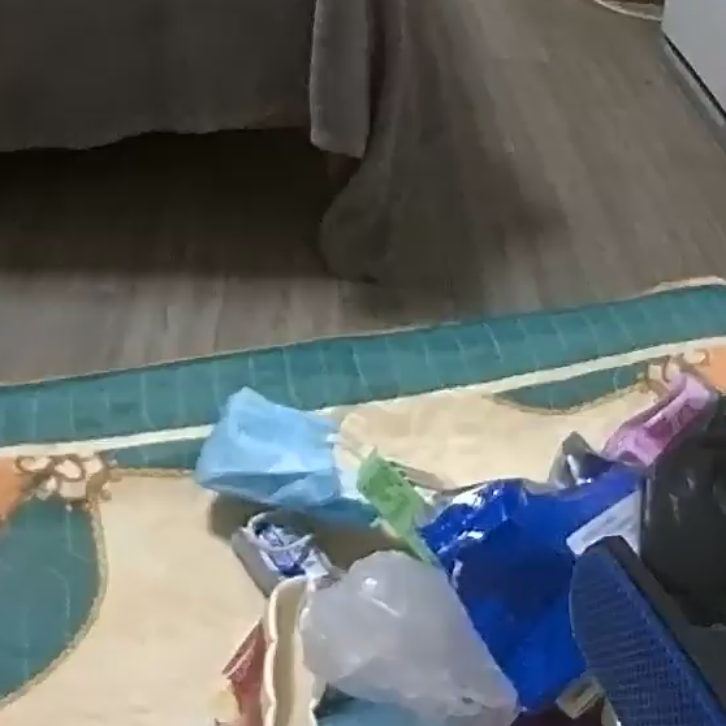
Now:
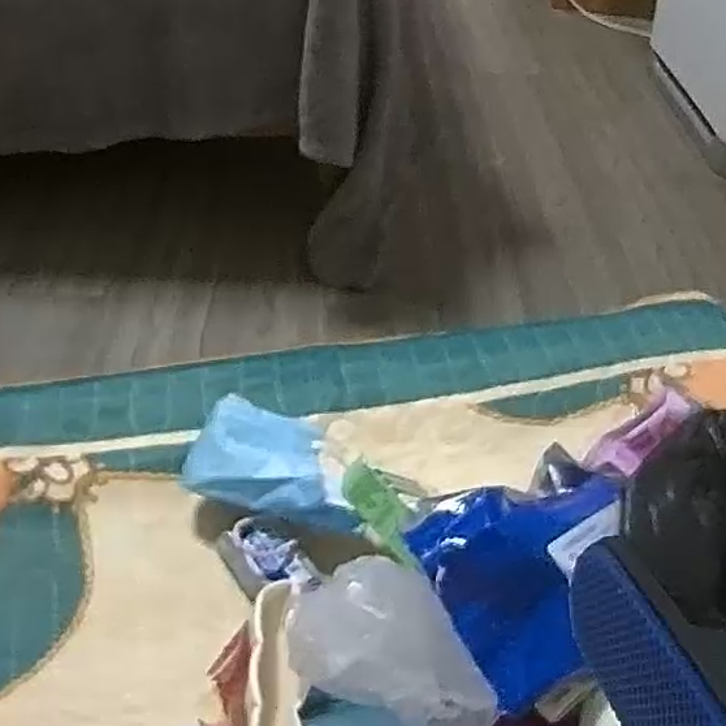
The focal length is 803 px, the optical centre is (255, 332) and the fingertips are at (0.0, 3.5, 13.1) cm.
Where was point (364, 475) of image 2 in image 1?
[380, 468]
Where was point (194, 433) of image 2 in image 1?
[207, 429]
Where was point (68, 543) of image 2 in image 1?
[80, 541]
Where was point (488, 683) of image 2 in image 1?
[507, 679]
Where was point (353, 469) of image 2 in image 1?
[368, 462]
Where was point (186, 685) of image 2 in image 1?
[193, 684]
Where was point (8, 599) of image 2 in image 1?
[20, 599]
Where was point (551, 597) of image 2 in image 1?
[565, 593]
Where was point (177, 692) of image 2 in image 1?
[182, 691]
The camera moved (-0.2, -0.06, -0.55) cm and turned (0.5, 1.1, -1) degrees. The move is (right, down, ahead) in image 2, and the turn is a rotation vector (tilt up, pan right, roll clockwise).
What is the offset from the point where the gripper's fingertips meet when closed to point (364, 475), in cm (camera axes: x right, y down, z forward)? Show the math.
In image 1: (380, 468)
Lens distortion: small
Corrected for the turn = (380, 468) rotated by (-0.5, -1.1, 1) degrees = (362, 477)
Shift in x = 362 - 364 = -2 px, too small to triangulate
Depth ≈ 30.7 cm
Right of the camera ≈ 4.3 cm
Down from the camera ≈ 5.6 cm
Offset = (right, down, depth) - fingertips = (4.3, 5.6, 30.7) - (0.0, 3.5, 13.1) = (4.3, 2.1, 17.6) cm
Between the fingers? no
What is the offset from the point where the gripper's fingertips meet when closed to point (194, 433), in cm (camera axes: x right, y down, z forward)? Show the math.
In image 1: (207, 429)
Lens distortion: small
Corrected for the turn = (207, 429) rotated by (-0.5, -1.1, 1) degrees = (190, 435)
Shift in x = 190 - 194 = -4 px, too small to triangulate
Depth ≈ 39.5 cm
Right of the camera = (x - centre x) × depth / focal length = (194 - 255) × 39.5 / 803 = -3.0 cm
Down from the camera = (y - centre y) × depth / focal length = (433 - 332) × 39.5 / 803 = 5.0 cm
Offset = (right, down, depth) - fingertips = (-3.0, 5.0, 39.5) - (0.0, 3.5, 13.1) = (-3.0, 1.5, 26.4) cm
Between the fingers? no
